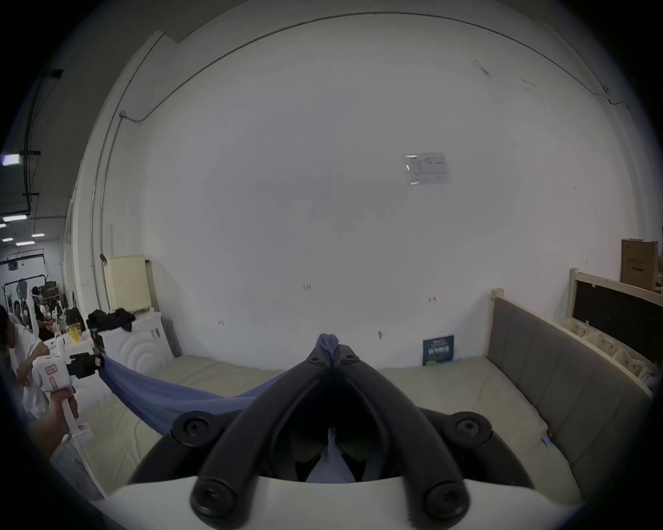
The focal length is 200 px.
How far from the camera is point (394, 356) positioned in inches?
36.29

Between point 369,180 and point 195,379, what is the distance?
143.8cm

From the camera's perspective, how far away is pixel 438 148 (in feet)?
2.544

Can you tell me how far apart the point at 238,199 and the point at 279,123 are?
0.505 m

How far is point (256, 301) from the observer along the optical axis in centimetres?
103.6

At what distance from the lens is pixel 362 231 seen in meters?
0.891

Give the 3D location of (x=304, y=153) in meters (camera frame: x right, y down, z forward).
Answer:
(-0.141, -0.579, 0.902)

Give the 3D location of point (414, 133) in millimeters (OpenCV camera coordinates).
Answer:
(419, -670, 788)

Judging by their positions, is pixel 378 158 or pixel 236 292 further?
pixel 236 292

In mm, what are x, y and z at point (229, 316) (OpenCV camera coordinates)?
(-636, 321, 1090)

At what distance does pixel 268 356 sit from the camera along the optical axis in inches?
41.84

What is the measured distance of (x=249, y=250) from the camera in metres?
1.011

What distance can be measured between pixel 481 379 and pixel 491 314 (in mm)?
323

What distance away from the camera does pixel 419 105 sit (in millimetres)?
756

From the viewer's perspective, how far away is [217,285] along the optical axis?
3.559 ft

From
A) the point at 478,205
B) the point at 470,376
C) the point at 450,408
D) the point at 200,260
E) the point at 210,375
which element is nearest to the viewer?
the point at 450,408

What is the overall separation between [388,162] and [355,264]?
20.60 inches

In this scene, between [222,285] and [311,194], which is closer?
[311,194]

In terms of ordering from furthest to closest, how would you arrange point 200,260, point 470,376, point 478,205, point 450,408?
1. point 200,260
2. point 478,205
3. point 470,376
4. point 450,408

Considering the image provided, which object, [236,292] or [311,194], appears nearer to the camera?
[311,194]

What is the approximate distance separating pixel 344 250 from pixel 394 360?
631 mm

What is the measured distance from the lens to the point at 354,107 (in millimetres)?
824

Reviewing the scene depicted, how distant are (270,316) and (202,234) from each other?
0.687 metres
